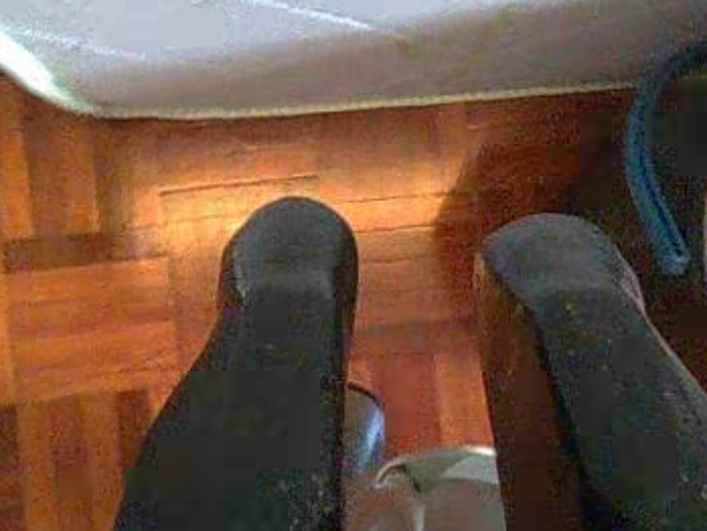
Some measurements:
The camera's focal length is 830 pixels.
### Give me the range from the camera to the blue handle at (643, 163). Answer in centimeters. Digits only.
45

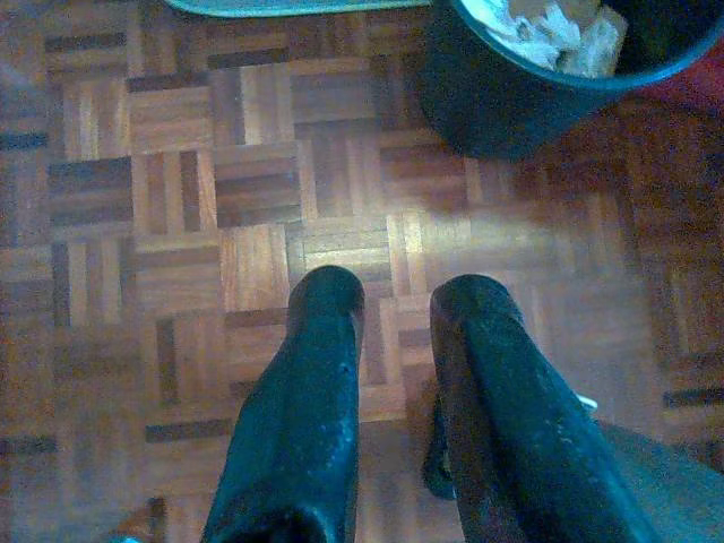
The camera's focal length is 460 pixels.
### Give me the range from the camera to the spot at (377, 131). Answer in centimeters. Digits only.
65

